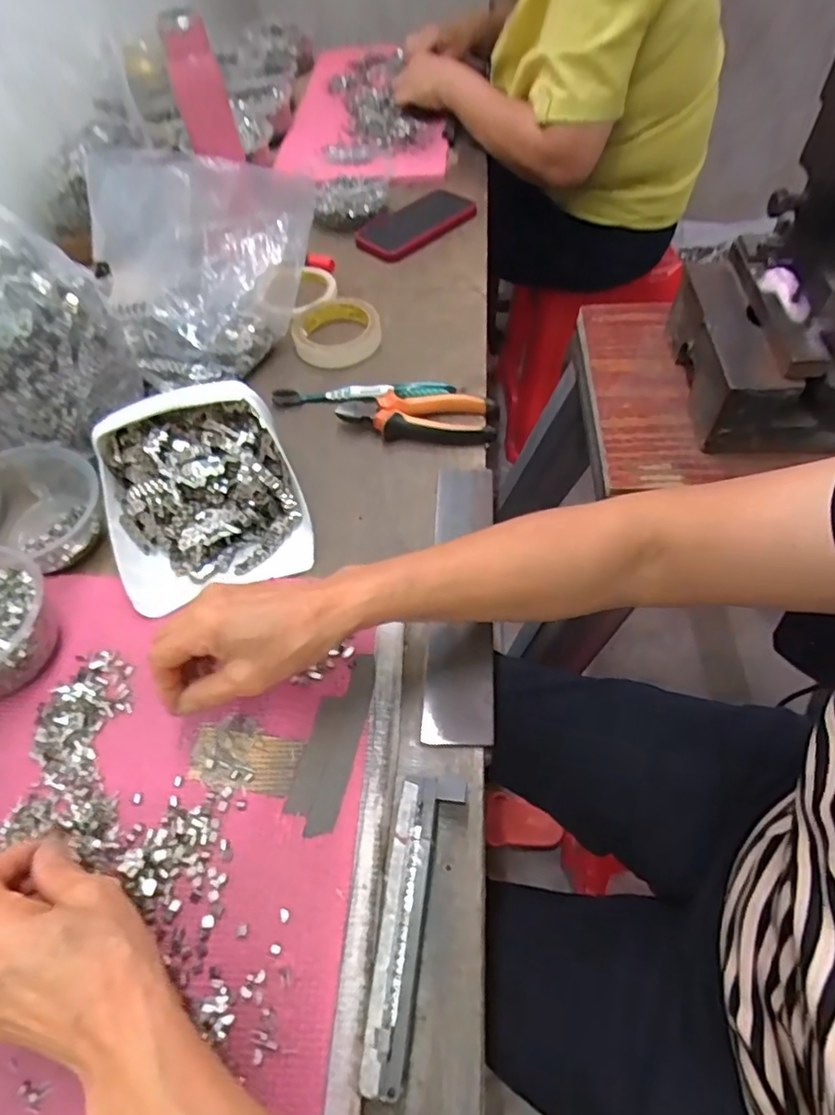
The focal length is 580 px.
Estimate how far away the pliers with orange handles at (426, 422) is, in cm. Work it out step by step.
Edges: (337, 416), (497, 416)
True size ≈ 15.6 cm
Size in the image = 497 − 337 = 160 px
Distance from the camera = focal length × true size ÷ size in the image = 580 × 15.6 ÷ 160 = 56.5 cm
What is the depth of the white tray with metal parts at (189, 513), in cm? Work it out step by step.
Edges: (177, 388), (237, 583)
True size ≈ 17.2 cm
Size in the image = √((237 − 177)² + (583 − 388)²) = 204 px
Distance from the camera = focal length × true size ÷ size in the image = 580 × 17.2 ÷ 204 = 48.9 cm
